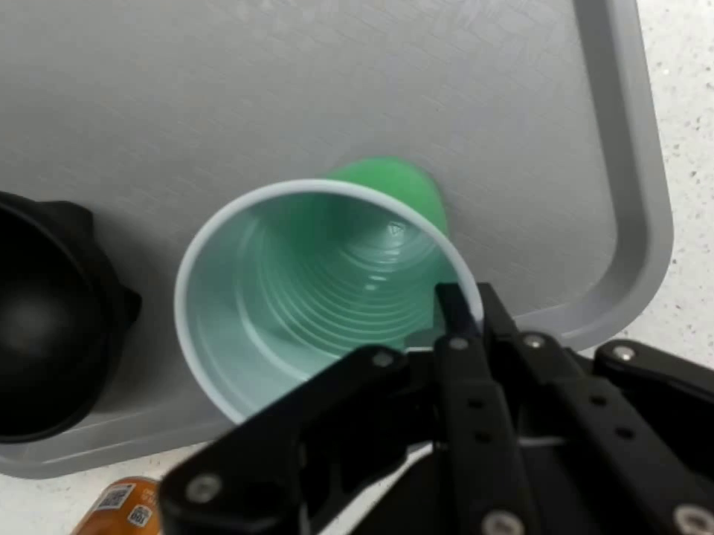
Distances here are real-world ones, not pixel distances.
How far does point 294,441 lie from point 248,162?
0.201m

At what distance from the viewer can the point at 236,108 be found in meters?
0.264

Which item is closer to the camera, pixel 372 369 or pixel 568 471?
pixel 568 471

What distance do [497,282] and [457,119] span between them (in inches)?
3.37

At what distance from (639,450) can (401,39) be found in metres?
0.213

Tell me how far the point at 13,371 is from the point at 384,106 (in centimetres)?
23.6

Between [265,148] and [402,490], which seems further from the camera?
[265,148]

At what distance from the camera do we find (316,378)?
113 mm

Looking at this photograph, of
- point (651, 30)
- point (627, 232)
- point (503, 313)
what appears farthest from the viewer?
point (627, 232)

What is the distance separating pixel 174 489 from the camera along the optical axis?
8.4 centimetres

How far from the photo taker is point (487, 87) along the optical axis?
0.821ft

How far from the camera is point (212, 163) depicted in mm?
273

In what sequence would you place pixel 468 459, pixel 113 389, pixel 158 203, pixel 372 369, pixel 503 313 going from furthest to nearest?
pixel 113 389
pixel 158 203
pixel 503 313
pixel 372 369
pixel 468 459

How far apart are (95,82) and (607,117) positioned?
0.799ft

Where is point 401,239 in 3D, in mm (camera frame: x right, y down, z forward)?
(21, -13, 256)

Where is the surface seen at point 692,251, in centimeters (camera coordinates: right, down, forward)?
(16.7, -0.8, 26.8)

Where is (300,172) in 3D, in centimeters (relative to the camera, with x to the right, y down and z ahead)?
(-2.8, -4.8, 27.1)

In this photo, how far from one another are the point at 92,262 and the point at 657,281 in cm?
25.9

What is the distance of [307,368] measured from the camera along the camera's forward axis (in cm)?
20.1

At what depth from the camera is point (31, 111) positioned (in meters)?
0.274

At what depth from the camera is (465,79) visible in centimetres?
25.0

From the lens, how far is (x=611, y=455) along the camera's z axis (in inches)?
3.19
